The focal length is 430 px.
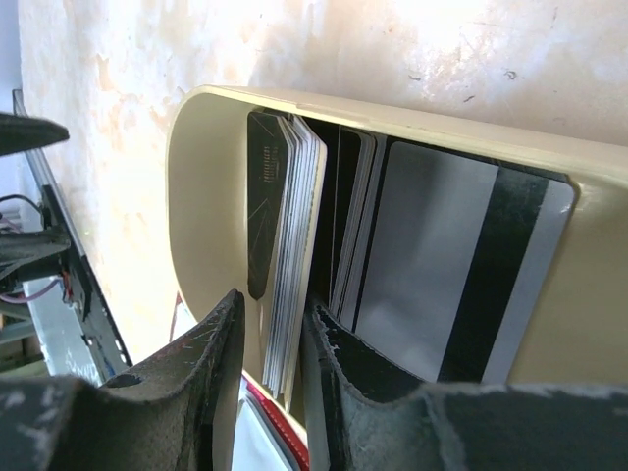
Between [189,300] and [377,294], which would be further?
[189,300]

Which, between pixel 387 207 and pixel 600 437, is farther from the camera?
pixel 387 207

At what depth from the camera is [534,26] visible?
0.356 feet

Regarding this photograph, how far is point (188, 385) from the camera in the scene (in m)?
0.066

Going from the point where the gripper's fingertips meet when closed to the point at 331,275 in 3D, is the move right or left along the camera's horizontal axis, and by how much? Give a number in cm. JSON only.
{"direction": "right", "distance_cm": 2.1}

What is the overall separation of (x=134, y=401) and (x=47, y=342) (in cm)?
97.9

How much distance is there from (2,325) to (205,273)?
4.017m

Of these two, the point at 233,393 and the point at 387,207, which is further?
the point at 387,207

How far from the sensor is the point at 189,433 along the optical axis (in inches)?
2.34

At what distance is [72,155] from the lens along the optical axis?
0.459 metres

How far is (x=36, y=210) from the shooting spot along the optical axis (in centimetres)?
58.7

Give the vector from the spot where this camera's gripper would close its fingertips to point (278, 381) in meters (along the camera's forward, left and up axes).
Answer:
(-0.004, -0.003, -0.028)

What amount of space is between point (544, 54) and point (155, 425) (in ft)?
0.384

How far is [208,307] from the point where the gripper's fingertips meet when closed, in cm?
5.6

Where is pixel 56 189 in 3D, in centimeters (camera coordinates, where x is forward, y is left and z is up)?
(55.3, 35.3, 6.3)

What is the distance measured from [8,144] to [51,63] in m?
0.366

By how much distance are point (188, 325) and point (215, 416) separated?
230 millimetres

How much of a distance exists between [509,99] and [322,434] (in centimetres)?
9.6

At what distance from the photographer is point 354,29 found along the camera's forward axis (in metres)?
0.148

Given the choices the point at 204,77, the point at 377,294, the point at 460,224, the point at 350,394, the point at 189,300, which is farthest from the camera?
the point at 204,77

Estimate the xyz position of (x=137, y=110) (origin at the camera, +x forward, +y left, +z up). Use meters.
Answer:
(0.296, 0.127, 0.090)

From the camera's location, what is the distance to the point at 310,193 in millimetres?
121

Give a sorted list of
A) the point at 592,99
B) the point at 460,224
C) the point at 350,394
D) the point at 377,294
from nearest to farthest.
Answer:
1. the point at 350,394
2. the point at 592,99
3. the point at 460,224
4. the point at 377,294

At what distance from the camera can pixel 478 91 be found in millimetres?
122

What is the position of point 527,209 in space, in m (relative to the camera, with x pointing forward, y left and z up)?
(0.115, -0.056, 0.007)

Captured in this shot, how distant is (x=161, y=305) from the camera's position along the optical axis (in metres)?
0.332

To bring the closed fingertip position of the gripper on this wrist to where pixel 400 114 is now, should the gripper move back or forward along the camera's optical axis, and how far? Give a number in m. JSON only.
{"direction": "back", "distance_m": 0.031}
